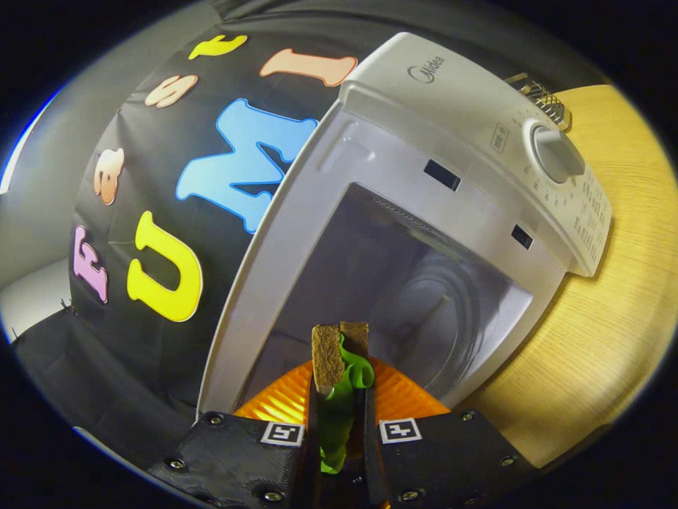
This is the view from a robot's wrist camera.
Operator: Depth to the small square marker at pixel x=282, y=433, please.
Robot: Depth: 5.5 centimetres.
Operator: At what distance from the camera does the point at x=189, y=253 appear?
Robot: I'd estimate 54.0 centimetres.
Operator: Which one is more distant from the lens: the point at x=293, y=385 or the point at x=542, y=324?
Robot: The point at x=542, y=324 sits farther back.
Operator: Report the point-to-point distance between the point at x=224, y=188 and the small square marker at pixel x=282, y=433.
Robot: I'd say 59.4 centimetres.
